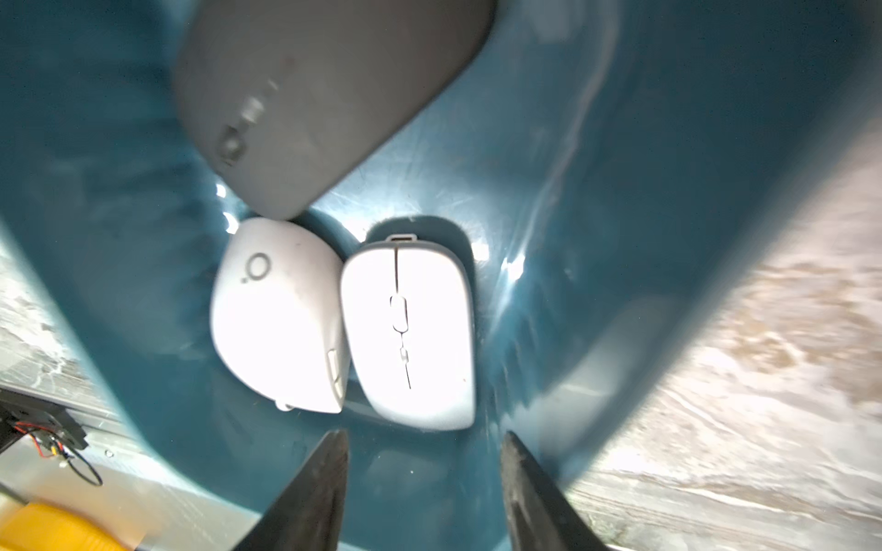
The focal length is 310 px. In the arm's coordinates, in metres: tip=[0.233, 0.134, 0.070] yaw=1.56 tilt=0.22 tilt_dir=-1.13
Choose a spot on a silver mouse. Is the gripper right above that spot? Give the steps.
Silver mouse: at (410, 330)
Going straight down, the gripper lands at: (444, 345)
Gap right in the picture ≈ -0.014 m
Gap up in the picture ≈ 0.007 m
Picture right, in the arm's axes = (cos(yaw), sin(yaw)) = (cos(1.56), sin(1.56)) = (0.011, 1.000)
Picture up, in the arm's axes = (-sin(yaw), cos(yaw)) = (-1.000, 0.011)
Move = gap right · picture right + gap up · picture up = -0.014 · (0.011, 1.000) + 0.007 · (-1.000, 0.011) = (-0.007, -0.014) m
Goal = tip + move = (0.233, 0.134) + (-0.007, -0.014) = (0.226, 0.120) m
Distance to move = √((-0.007)² + (-0.014)²) = 0.016 m
Lined up (within 0.02 m)? 0.016 < 0.02, so yes
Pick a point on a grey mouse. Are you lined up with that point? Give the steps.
Grey mouse: at (322, 87)
Going straight down, the gripper lands at: (444, 345)
Gap right in the picture ≈ -0.038 m
Gap up in the picture ≈ 0.089 m
Picture right, in the arm's axes = (cos(yaw), sin(yaw)) = (cos(1.56), sin(1.56)) = (0.011, 1.000)
Picture up, in the arm's axes = (-sin(yaw), cos(yaw)) = (-1.000, 0.011)
Move = gap right · picture right + gap up · picture up = -0.038 · (0.011, 1.000) + 0.089 · (-1.000, 0.011) = (-0.089, -0.037) m
Goal = tip + move = (0.233, 0.134) + (-0.089, -0.037) = (0.144, 0.097) m
Distance to move = √((-0.089)² + (-0.037)²) = 0.096 m
Lined up (within 0.02 m)? 0.096 ≥ 0.02, so no
